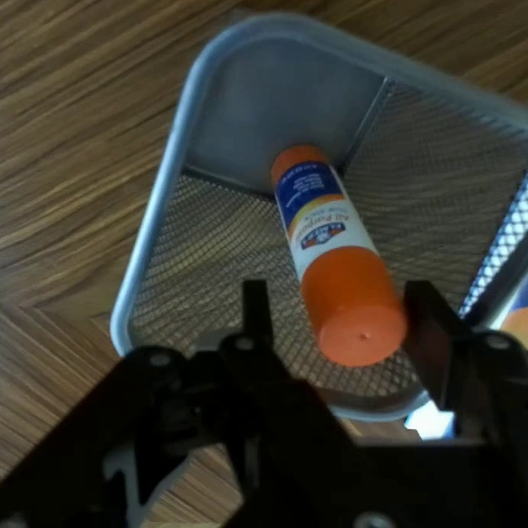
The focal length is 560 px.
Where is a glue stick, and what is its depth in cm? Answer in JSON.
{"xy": [356, 311], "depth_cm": 15.5}
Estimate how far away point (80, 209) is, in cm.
24.6
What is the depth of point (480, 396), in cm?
10.8
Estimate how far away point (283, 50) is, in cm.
21.2
